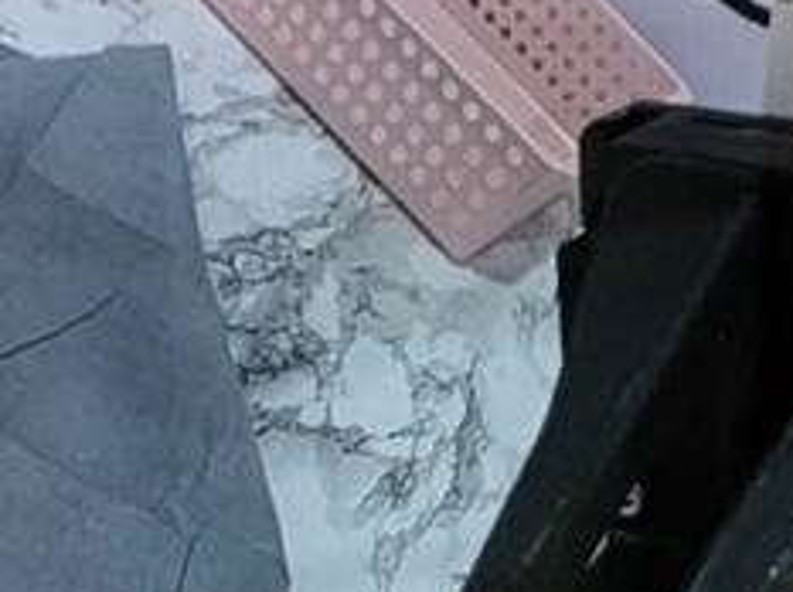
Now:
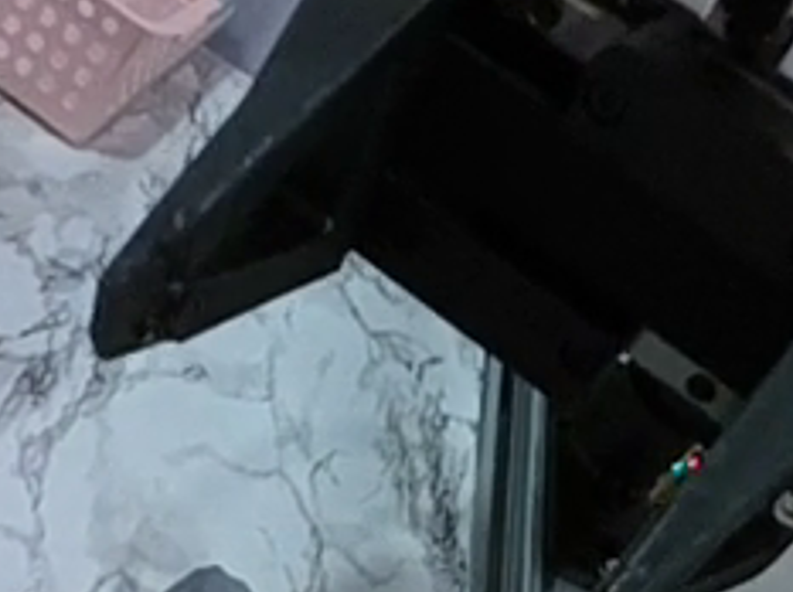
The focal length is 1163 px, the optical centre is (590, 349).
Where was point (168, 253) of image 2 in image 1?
moved
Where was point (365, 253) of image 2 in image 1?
moved
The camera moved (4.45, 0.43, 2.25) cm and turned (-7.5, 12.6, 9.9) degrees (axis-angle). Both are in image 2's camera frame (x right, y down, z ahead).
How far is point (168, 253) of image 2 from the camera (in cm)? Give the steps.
In image 1: it moved, so can't triangulate
Depth ≈ 13.7 cm
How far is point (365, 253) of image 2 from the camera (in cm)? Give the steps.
In image 1: it moved, so can't triangulate
Depth ≈ 20.9 cm
